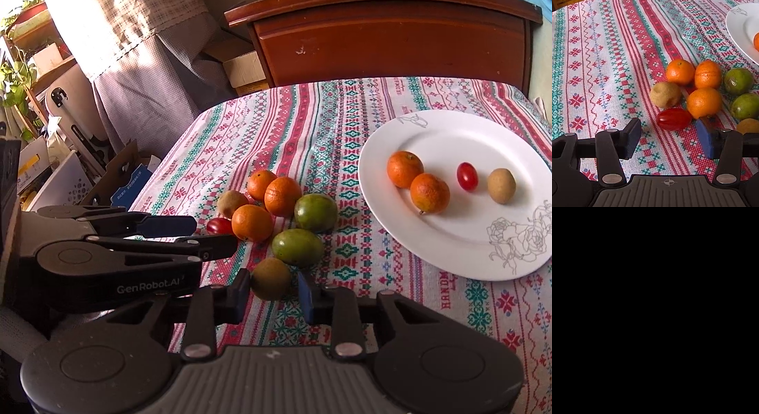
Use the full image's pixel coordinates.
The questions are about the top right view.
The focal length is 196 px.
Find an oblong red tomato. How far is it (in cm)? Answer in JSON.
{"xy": [674, 118], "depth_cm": 16.6}
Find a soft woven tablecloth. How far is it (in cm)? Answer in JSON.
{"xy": [596, 57], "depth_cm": 23.7}
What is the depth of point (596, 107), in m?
0.18
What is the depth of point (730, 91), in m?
0.19
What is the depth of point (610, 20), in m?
0.29
